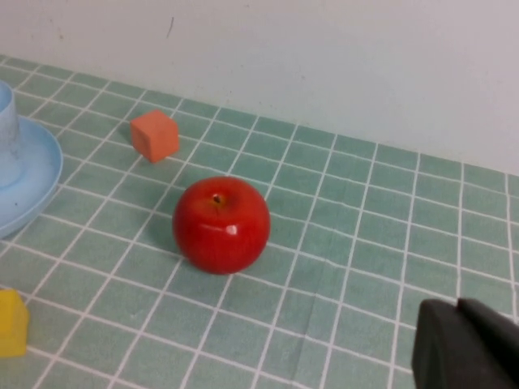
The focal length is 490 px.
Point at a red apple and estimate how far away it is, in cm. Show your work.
Position in the image: (220, 224)
Edges: (173, 225), (270, 225)
Apparent size = 270 − 173 = 97 px
Physical size ≈ 7.9 cm
Depth = focal length × physical size / apparent size = 490 × 7.9 / 97 = 39.9 cm
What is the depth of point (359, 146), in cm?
56.2
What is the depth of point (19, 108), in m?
0.545
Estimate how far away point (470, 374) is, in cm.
8.1
